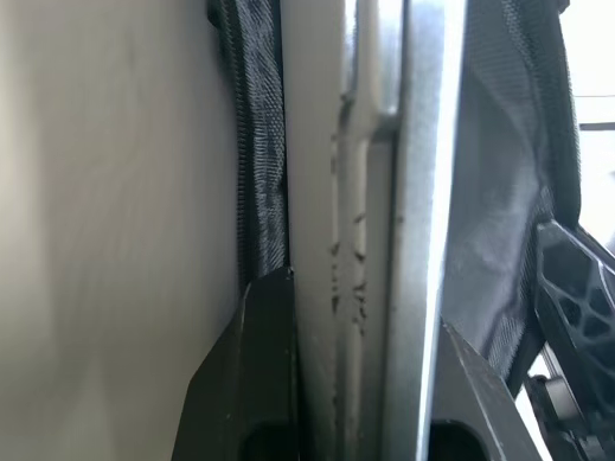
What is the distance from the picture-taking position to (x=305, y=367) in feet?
0.212

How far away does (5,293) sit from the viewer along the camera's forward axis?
0.224ft

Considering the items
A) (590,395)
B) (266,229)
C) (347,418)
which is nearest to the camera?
(347,418)

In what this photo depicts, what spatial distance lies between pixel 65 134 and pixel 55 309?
29 millimetres

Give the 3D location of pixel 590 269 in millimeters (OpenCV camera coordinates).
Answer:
(95, 13, 158)

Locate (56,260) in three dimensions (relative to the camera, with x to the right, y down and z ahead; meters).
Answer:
(-0.041, 0.005, 0.074)

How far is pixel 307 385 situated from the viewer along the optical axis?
2.52 inches

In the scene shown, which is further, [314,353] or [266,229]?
[266,229]

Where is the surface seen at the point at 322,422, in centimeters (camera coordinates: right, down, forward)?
(0.2, 2.5, 6.1)

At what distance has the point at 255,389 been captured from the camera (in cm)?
6.2

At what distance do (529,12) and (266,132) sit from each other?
0.363ft

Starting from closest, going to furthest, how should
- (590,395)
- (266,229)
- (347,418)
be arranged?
(347,418) < (266,229) < (590,395)

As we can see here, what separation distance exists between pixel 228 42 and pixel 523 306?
0.130 metres

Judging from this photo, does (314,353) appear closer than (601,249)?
Yes

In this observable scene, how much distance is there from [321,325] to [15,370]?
0.049 metres

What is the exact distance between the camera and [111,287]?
0.081 m

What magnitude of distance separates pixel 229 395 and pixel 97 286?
0.111ft

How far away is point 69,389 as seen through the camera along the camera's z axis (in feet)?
0.249

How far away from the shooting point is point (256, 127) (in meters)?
0.089

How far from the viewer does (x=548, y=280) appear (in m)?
0.161

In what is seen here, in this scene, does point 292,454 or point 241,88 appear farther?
point 241,88

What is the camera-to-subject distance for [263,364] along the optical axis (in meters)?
0.065
